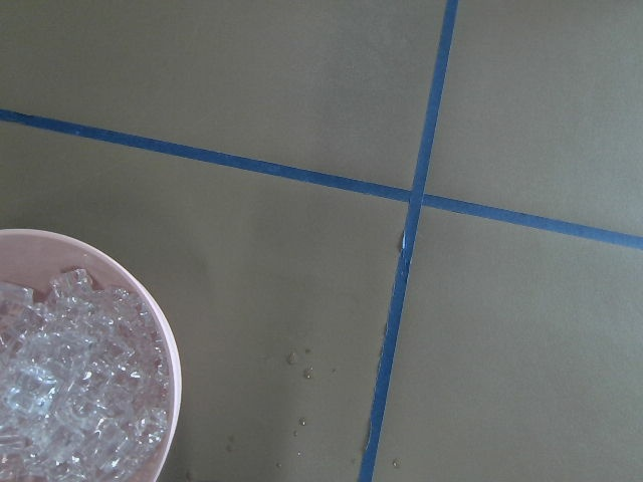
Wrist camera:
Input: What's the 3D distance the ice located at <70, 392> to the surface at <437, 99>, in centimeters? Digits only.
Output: 35.6
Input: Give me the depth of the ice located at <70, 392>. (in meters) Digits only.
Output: 0.307
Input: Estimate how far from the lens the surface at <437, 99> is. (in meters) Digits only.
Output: 0.397
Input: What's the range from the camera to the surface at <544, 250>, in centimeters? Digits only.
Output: 38.0
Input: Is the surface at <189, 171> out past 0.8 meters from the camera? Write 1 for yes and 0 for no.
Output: 0
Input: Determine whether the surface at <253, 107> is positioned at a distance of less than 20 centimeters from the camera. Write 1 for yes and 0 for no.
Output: 0
